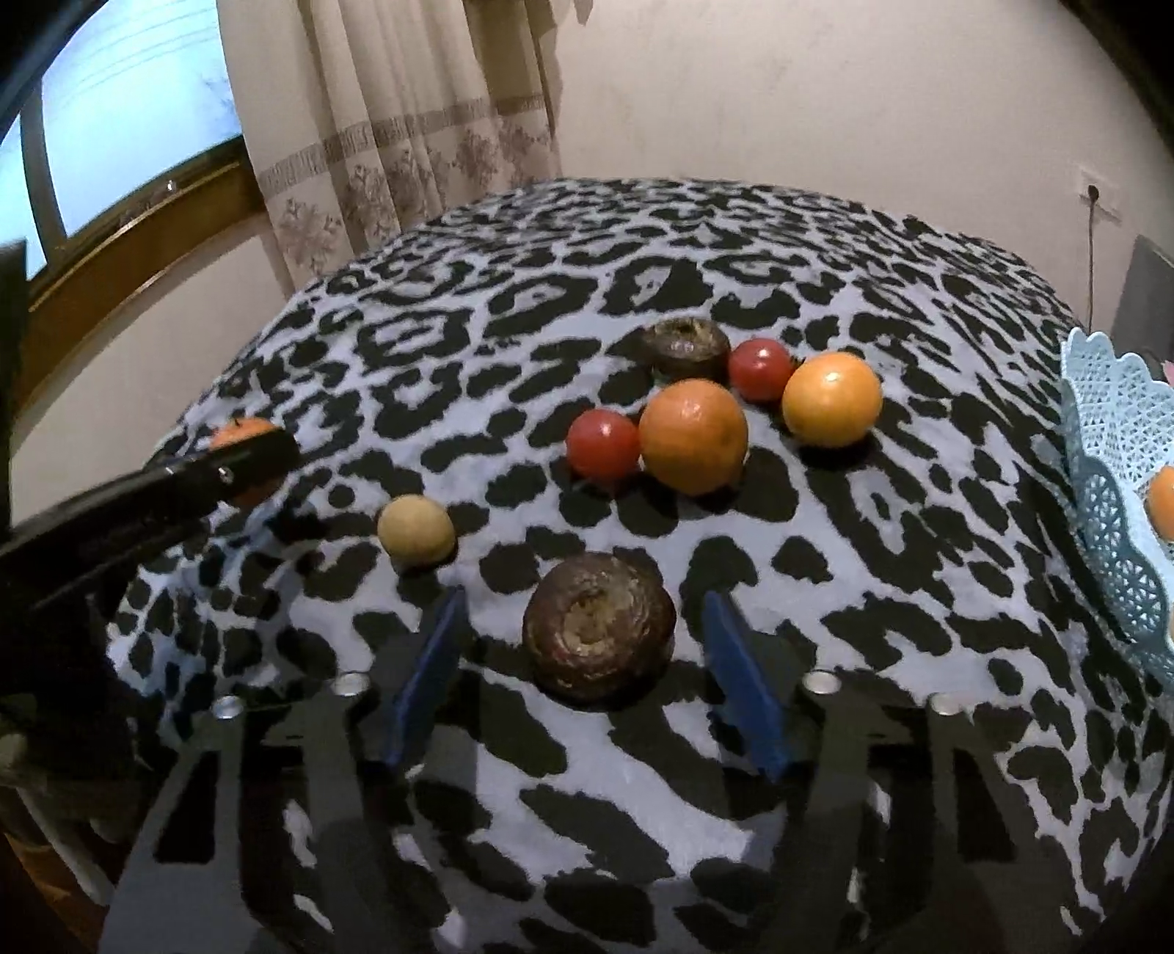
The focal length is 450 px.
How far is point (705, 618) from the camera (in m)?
0.109
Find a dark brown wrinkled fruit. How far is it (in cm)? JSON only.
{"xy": [599, 635], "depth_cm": 11.1}
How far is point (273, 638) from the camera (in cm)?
13.7
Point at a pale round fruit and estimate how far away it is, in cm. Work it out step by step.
Location: (417, 530)
Opposite edges: (400, 496), (431, 567)
Size in pixels = √((431 − 400)² + (567 − 496)²) = 77 px
Actual size ≈ 2.7 cm
Depth = focal length × actual size ÷ size in pixels = 450 × 2.7 ÷ 77 = 15.8 cm
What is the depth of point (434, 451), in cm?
19.4
